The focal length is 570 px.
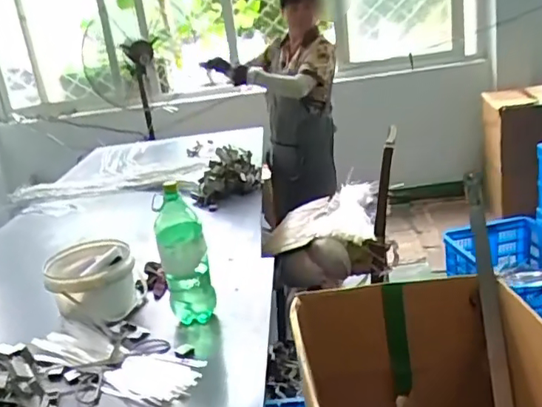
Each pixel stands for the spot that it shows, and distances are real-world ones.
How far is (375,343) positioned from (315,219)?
877 millimetres

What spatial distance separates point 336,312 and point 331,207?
973 mm

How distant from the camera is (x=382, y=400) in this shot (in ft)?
4.419

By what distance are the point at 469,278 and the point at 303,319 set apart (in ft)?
1.295

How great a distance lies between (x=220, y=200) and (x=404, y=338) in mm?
1036

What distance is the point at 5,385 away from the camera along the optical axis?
765mm

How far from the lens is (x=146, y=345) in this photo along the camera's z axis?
121.1 centimetres

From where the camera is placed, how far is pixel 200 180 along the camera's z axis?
7.527 feet

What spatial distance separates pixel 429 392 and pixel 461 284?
0.282m

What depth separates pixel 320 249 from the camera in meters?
1.915

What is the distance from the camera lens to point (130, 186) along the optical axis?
268.8 cm

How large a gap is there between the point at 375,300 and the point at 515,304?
0.339m

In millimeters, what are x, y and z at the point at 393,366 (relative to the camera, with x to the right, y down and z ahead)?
(287, 381, 1323)

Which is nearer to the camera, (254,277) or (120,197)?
(254,277)

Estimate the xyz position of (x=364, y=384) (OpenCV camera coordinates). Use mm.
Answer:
(217, 421, 1316)

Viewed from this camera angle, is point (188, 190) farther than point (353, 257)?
Yes

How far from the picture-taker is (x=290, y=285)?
202.0 centimetres

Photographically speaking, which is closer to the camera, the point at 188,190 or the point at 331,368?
the point at 331,368

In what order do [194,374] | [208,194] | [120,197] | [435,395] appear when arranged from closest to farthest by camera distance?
[194,374] < [435,395] < [208,194] < [120,197]

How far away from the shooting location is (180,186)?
2.386 metres

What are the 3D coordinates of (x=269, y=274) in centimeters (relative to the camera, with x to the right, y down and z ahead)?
(-0.4, 18.5, 146.9)

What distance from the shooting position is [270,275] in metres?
1.466

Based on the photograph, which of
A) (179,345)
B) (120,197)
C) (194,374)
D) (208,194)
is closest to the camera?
(194,374)
